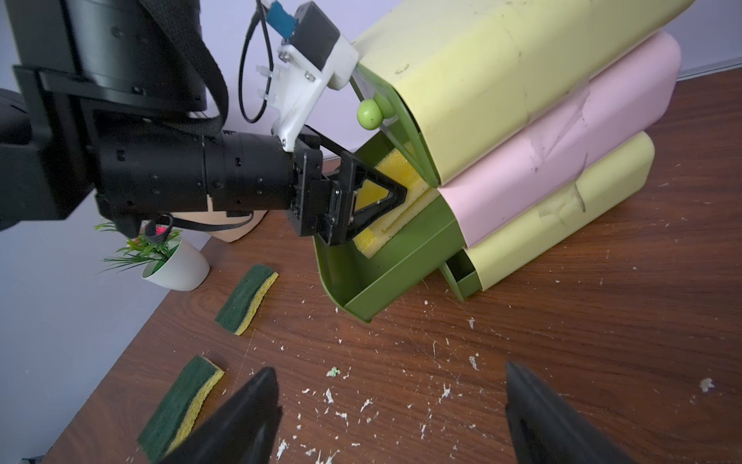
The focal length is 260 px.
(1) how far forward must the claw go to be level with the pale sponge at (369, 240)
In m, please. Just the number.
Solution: 0.193
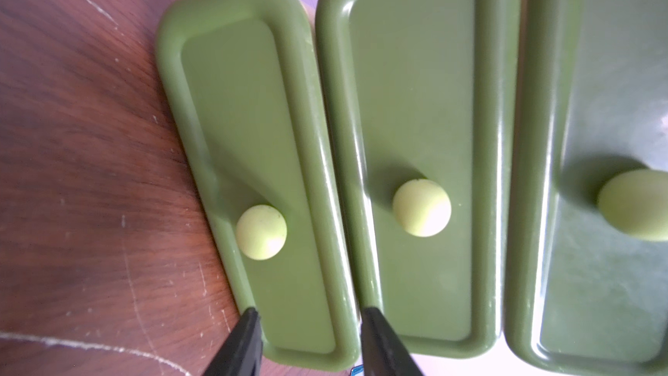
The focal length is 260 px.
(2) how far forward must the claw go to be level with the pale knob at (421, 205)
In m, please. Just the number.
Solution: 0.029
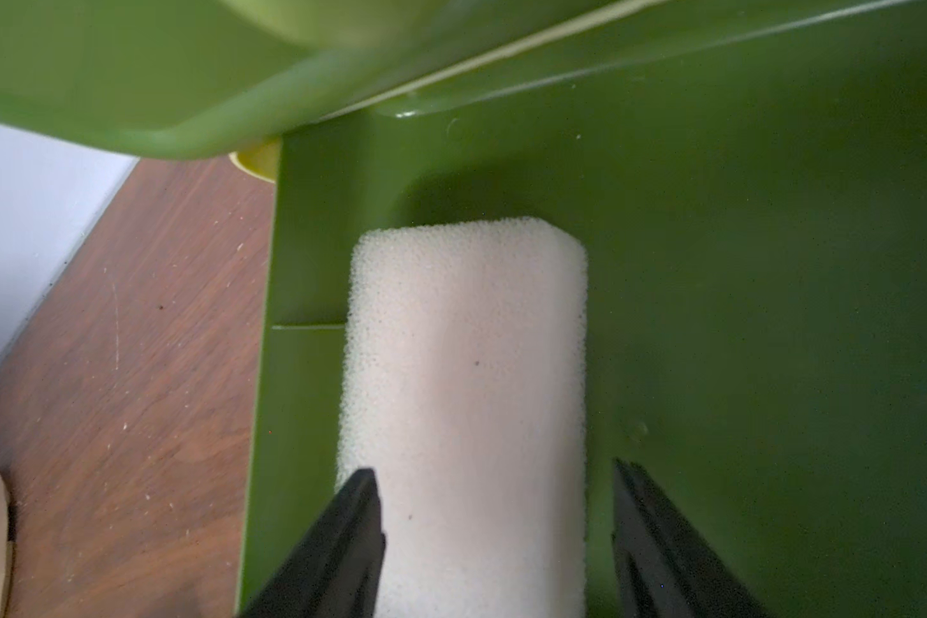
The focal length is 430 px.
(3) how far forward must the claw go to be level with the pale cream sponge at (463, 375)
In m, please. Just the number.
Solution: 0.026
